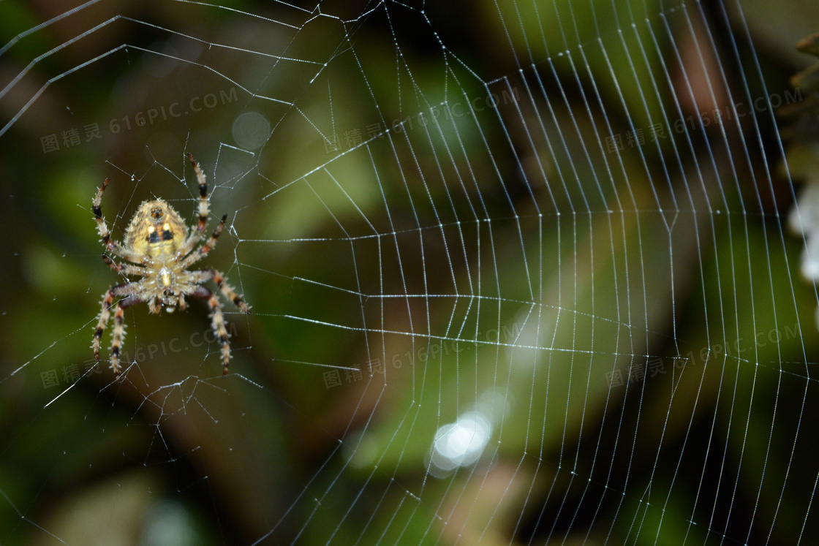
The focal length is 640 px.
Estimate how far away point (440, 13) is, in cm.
6.3
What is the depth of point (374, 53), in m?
0.07
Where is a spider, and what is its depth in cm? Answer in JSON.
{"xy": [161, 267], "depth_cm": 7.0}
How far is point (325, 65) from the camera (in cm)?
6.5
